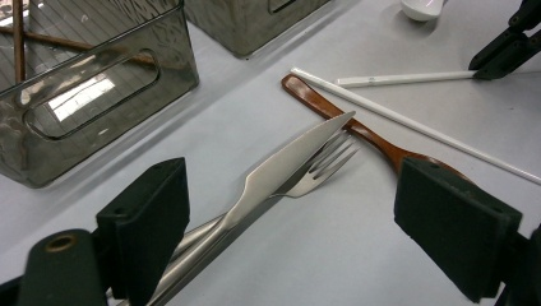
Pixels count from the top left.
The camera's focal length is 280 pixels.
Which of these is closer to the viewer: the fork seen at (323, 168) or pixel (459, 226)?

Pixel (459, 226).

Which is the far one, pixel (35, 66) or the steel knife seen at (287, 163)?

Pixel (35, 66).

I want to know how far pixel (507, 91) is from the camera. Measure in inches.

Around 10.0 in.

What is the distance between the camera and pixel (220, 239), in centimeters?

Around 18.0 cm.

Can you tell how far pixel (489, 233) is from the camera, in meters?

Around 0.064 m.

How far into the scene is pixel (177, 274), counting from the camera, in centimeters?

Around 17.0 cm.

